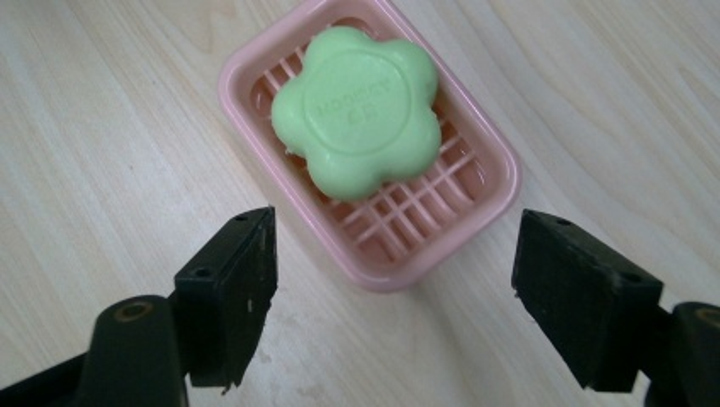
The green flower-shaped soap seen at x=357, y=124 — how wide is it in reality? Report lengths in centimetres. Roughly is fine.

Close to 6 cm.

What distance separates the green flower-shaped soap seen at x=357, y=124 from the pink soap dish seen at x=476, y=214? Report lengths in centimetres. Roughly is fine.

Somewhere around 6 cm.

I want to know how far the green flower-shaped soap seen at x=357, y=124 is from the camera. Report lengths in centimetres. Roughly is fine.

Maybe 13 cm.

